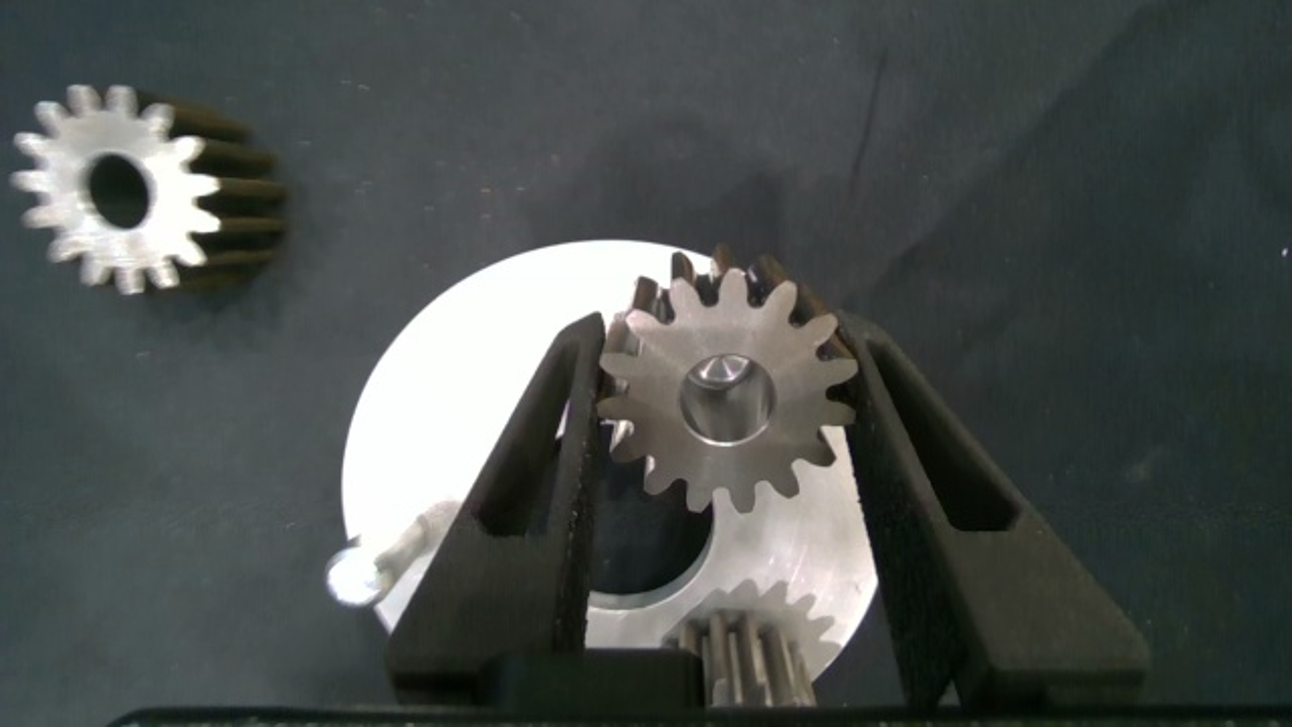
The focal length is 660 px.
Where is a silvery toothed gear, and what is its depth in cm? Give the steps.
Location: (150, 188)
Endpoints: (142, 290), (153, 97)
Size in the image = sqrt((153 - 142)^2 + (290 - 97)^2) = 193 px
True size: about 4.1 cm
Distance from the camera = focal length * true size / size in the image = 660 * 4.1 / 193 = 14.0 cm
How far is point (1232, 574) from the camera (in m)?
0.166
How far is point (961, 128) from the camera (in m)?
0.147
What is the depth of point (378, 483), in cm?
16.5
